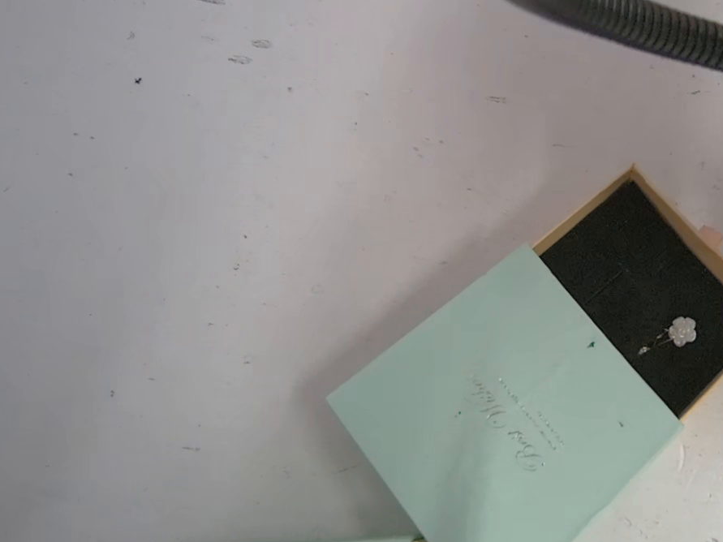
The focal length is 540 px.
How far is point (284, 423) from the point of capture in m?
0.24

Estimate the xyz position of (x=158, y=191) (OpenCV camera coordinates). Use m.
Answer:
(-0.085, -0.034, 0.291)

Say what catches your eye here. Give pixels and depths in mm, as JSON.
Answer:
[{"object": "jewelry box", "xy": [509, 427], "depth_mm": 183}]

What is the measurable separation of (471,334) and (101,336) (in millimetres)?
159

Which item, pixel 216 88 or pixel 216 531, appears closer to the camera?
pixel 216 531

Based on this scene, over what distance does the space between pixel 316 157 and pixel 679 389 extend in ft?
0.64

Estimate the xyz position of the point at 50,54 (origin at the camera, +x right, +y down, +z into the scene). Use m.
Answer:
(-0.141, -0.098, 0.331)

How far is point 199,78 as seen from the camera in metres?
0.31

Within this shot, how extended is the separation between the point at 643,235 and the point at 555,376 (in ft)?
0.25

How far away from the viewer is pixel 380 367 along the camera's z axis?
200 mm

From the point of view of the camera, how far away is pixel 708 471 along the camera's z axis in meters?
0.19

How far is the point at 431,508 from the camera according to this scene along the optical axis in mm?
180

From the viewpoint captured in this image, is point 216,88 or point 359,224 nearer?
point 359,224

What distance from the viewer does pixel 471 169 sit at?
262 millimetres

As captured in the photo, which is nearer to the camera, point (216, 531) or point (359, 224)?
point (216, 531)

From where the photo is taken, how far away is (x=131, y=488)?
0.24 meters

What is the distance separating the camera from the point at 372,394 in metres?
0.20
